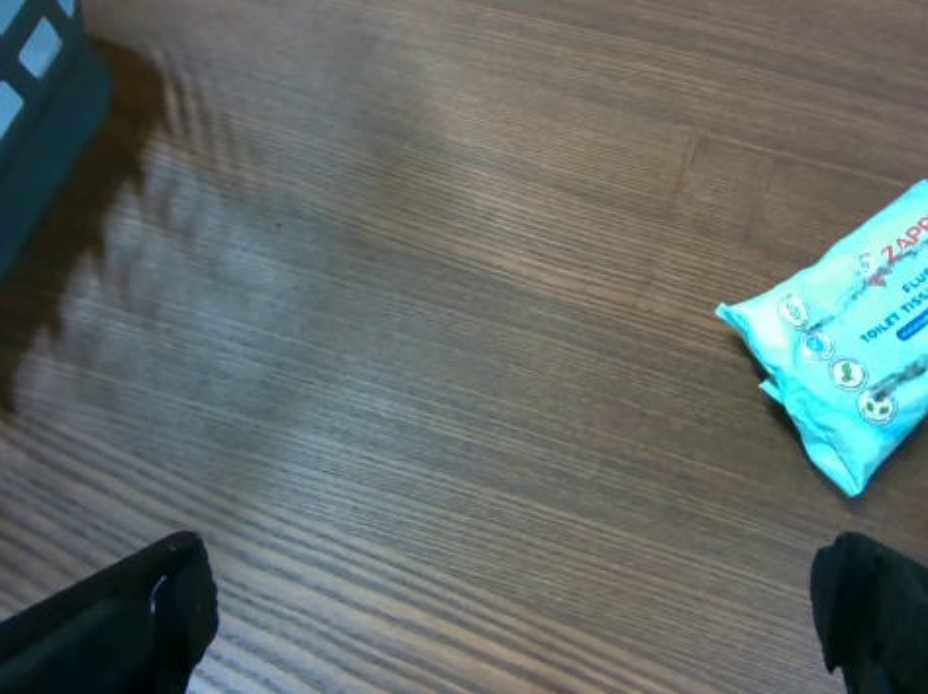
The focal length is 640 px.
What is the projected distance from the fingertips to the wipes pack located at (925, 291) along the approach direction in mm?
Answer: 156
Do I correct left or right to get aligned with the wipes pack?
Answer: right
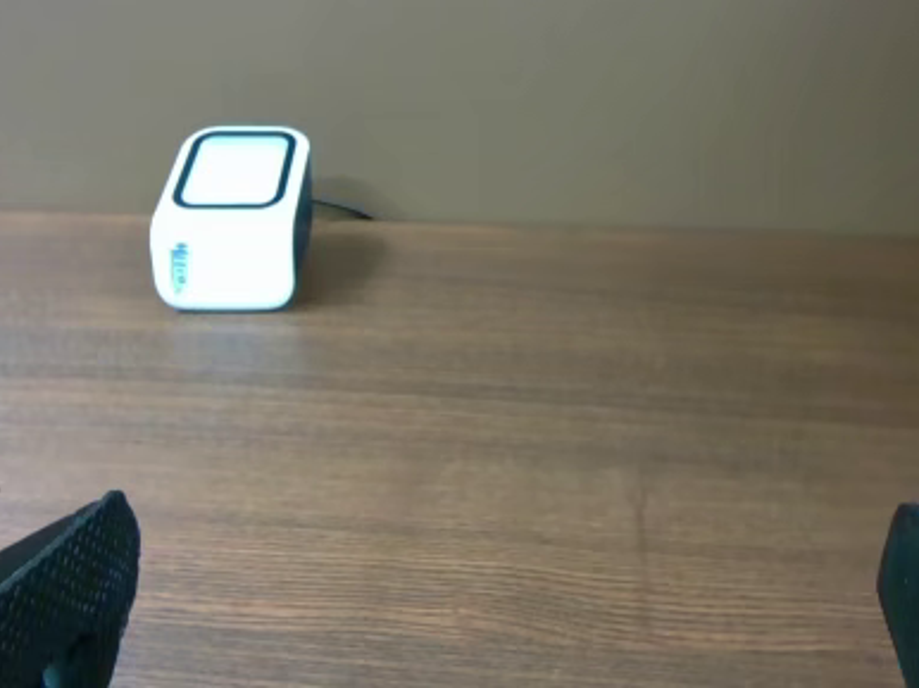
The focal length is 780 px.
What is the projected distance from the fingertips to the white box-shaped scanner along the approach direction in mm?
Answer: 386
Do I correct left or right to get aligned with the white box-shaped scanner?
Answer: left
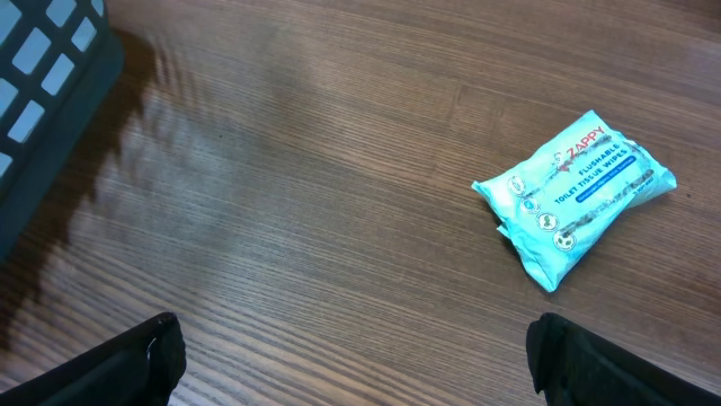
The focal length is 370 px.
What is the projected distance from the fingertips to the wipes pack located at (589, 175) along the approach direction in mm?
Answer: 156
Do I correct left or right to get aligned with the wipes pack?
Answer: right
